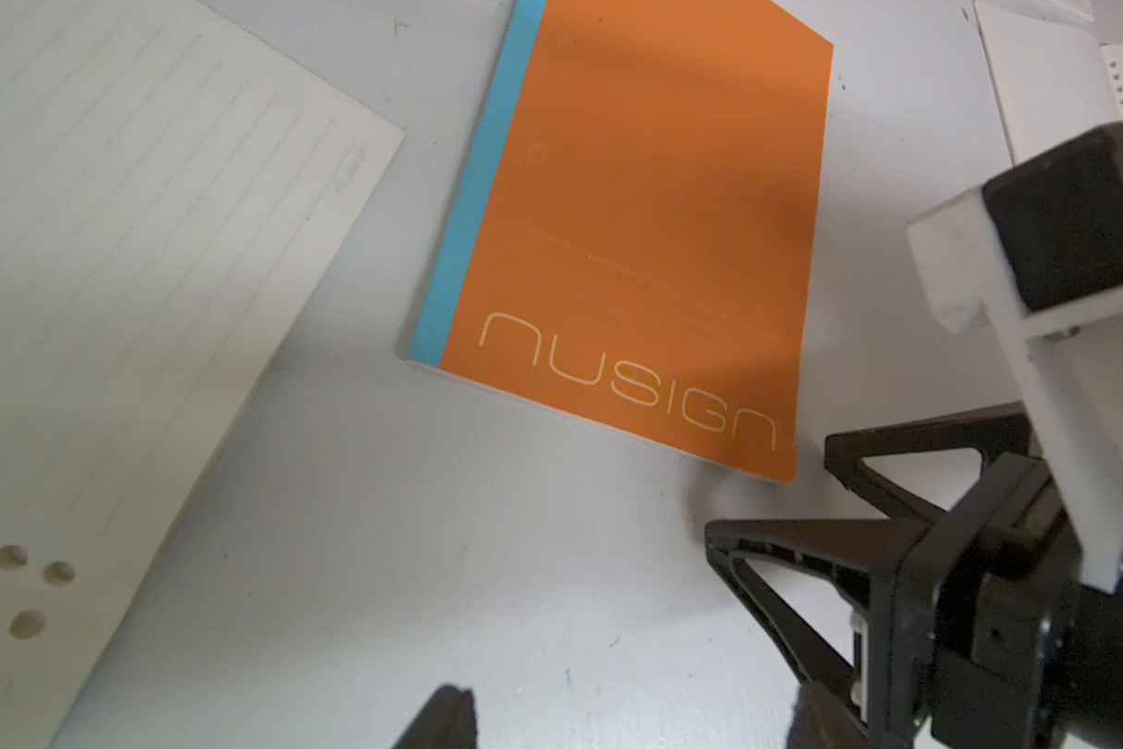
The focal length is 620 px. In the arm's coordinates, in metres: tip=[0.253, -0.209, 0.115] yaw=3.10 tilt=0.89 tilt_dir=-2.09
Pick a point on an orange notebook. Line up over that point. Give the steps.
Orange notebook: at (621, 271)
Where the gripper would land: (464, 643)
Offset right in the image ≈ 0.048 m
Offset up in the image ≈ 0.119 m
Image right, in the arm's axes = (cos(yaw), sin(yaw)) = (cos(3.10), sin(3.10)) = (-0.999, 0.042)
Image up, in the arm's axes = (-sin(yaw), cos(yaw)) = (-0.042, -0.999)
Move = offset right × image right + offset up × image up = 0.048 × (-0.999, 0.042) + 0.119 × (-0.042, -0.999) = (-0.053, -0.117) m
Goal = tip + move = (0.253, -0.209) + (-0.053, -0.117) = (0.200, -0.326) m
Distance to move = √((-0.053)² + (-0.117)²) = 0.128 m
Lined up already (within 0.02 m)? 0.128 ≥ 0.02, so no
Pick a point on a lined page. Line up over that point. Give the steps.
Lined page: at (58, 190)
Where the gripper would land: (464, 643)
Offset right in the image ≈ -0.113 m
Offset up in the image ≈ 0.107 m
Image right, in the arm's axes = (cos(yaw), sin(yaw)) = (cos(3.10), sin(3.10)) = (-0.999, 0.042)
Image up, in the arm's axes = (-sin(yaw), cos(yaw)) = (-0.042, -0.999)
Move = offset right × image right + offset up × image up = -0.113 × (-0.999, 0.042) + 0.107 × (-0.042, -0.999) = (0.108, -0.112) m
Goal = tip + move = (0.253, -0.209) + (0.108, -0.112) = (0.361, -0.321) m
Distance to move = √(0.108² + (-0.112)²) = 0.156 m
Lined up already (within 0.02 m)? 0.156 ≥ 0.02, so no
